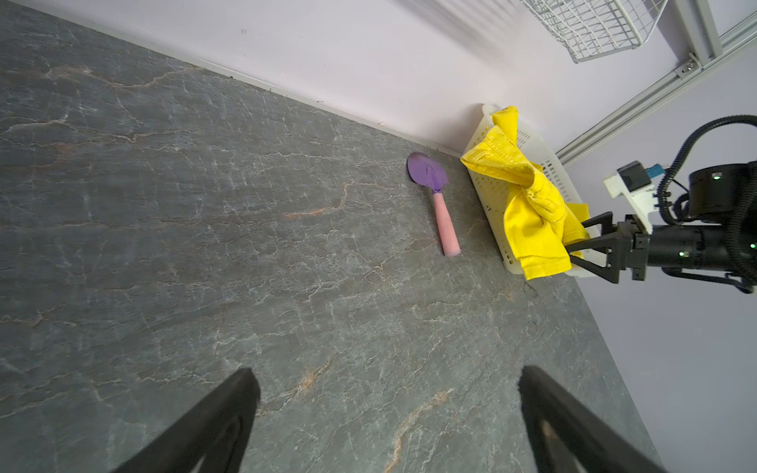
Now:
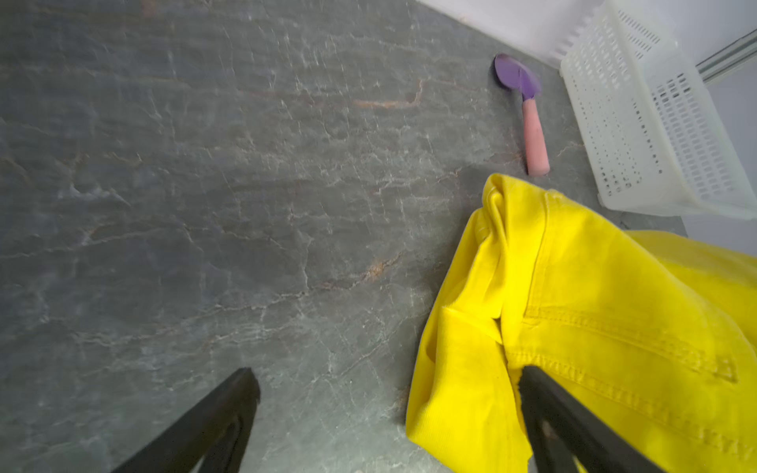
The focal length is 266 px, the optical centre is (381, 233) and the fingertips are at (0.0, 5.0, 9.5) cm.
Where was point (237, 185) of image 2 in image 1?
[157, 322]
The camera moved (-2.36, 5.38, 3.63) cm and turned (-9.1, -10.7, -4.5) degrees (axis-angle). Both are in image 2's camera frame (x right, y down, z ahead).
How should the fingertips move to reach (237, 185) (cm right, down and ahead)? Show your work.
In image 1: (157, 322)
Lens distortion: small, but non-square pixels can throw off triangulation
Estimated depth: about 21.3 cm
Right of the camera: about -11.6 cm
Down from the camera: about -3.6 cm
Offset = (right, down, depth) - fingertips = (-11.6, -3.6, 21.3) - (0.0, 5.0, 9.5) = (-11.6, -8.6, 11.8) cm
If I closed now, would that point be between the fingertips? no
